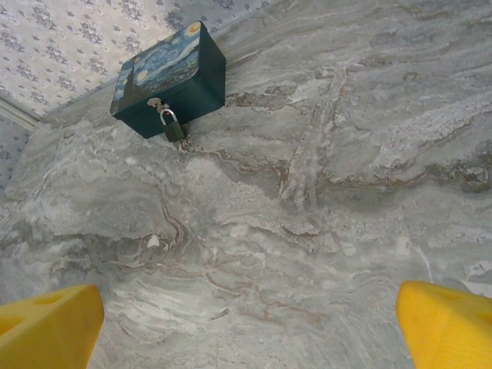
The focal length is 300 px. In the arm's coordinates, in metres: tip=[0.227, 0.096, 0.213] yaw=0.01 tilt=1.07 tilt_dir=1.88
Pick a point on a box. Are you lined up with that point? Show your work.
Box: at (180, 72)
Spot straight below the gripper: (367, 339)
Error right in the image ≈ -0.167 m
Error up in the image ≈ 0.343 m
Image right, in the arm's axes = (cos(yaw), sin(yaw)) = (cos(0.01), sin(0.01)) = (1.000, 0.010)
Image up, in the arm's axes = (-sin(yaw), cos(yaw)) = (-0.010, 1.000)
Move = error right · image right + error up · image up = -0.167 · (1.000, 0.010) + 0.343 · (-0.010, 1.000) = (-0.170, 0.341) m
Goal = tip + move = (0.227, 0.096) + (-0.170, 0.341) = (0.057, 0.437) m
Length of the move = √((-0.170)² + 0.341²) = 0.381 m
Lined up (within 0.02 m)? 0.381 ≥ 0.02, so no
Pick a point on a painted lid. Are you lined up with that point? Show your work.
Painted lid: at (166, 64)
Spot straight below the gripper: (367, 339)
Error right in the image ≈ -0.196 m
Error up in the image ≈ 0.377 m
Image right, in the arm's axes = (cos(yaw), sin(yaw)) = (cos(0.01), sin(0.01)) = (1.000, 0.010)
Image up, in the arm's axes = (-sin(yaw), cos(yaw)) = (-0.010, 1.000)
Move = error right · image right + error up · image up = -0.196 · (1.000, 0.010) + 0.377 · (-0.010, 1.000) = (-0.200, 0.375) m
Goal = tip + move = (0.227, 0.096) + (-0.200, 0.375) = (0.027, 0.471) m
Length of the move = √((-0.200)² + 0.375²) = 0.425 m
Lined up (within 0.02 m)? 0.425 ≥ 0.02, so no
